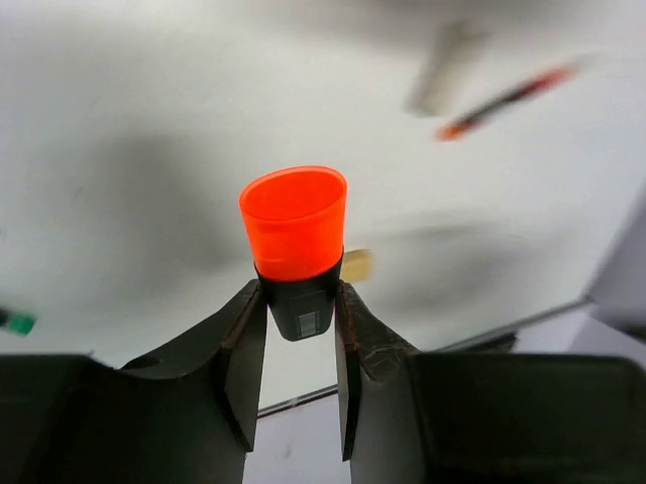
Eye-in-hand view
the surface at (538,138) z distance from camera: 34.2 centimetres
range to the surface at (534,164): 35.9 centimetres
Euclidean the surface at (118,19)–the surface at (538,138): 32.9 centimetres
range to the surface at (286,464): 42.5 centimetres
distance camera to the surface at (278,219): 9.8 centimetres
